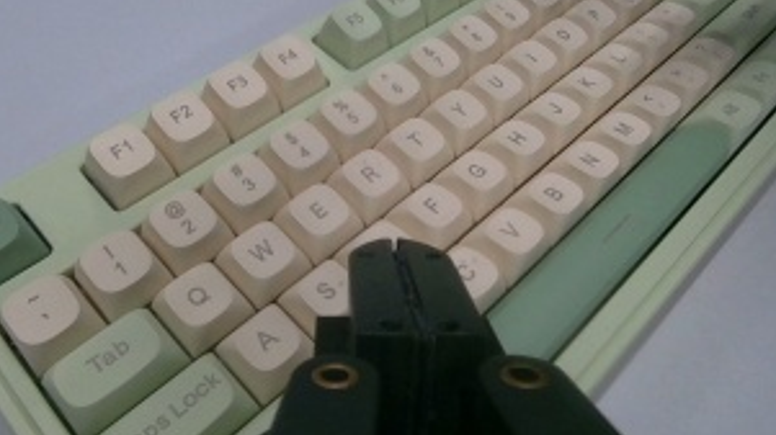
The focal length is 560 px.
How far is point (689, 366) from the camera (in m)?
0.157
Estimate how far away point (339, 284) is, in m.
0.135
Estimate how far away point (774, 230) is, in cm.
18.4
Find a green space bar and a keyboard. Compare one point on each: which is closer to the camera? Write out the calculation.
Green space bar: pixel (565, 286), depth ≈ 13.9 cm
Keyboard: pixel (537, 111), depth ≈ 17.0 cm
Comparison: 13.9 < 17.0
Answer: green space bar
